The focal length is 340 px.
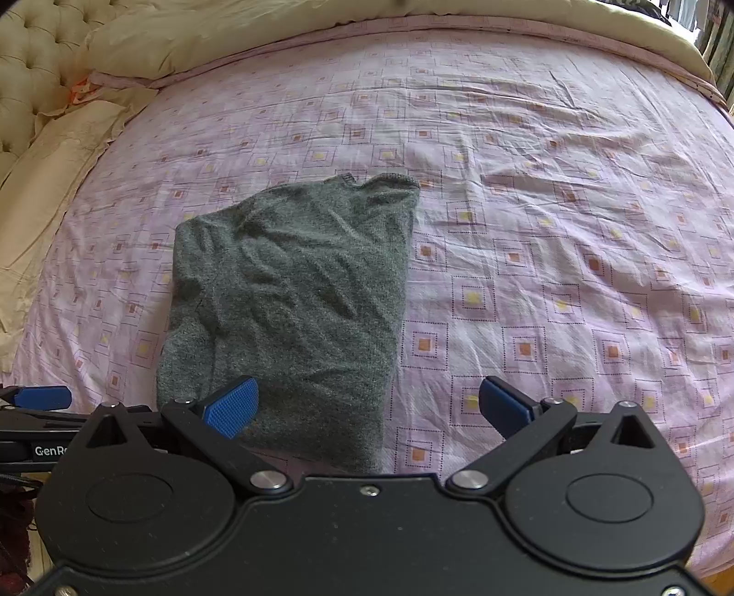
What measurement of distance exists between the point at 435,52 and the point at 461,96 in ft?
0.549

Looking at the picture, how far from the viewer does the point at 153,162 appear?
0.441 meters

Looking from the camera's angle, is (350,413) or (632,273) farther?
(632,273)

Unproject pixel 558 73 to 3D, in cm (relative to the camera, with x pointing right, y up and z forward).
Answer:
(30.0, 36.8, 39.3)

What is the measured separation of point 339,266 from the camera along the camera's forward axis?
0.266m

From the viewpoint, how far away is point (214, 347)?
26.5 cm

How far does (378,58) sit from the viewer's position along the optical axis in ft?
1.527

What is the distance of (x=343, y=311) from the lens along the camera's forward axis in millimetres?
251

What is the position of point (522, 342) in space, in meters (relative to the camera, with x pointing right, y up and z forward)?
(0.113, -0.030, 0.238)

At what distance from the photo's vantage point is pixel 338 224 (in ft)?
0.973

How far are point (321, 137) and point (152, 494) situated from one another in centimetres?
40.3

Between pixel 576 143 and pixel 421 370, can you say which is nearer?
pixel 421 370

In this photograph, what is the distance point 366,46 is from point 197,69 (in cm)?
42.1

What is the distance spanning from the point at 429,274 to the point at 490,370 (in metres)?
0.090

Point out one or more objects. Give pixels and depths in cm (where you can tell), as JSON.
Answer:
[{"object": "tufted headboard", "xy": [32, 55]}, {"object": "beige duvet", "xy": [275, 23], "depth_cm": 51.3}]

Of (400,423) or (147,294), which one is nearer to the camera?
(400,423)

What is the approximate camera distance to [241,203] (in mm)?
332

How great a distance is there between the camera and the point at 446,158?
1.077 ft
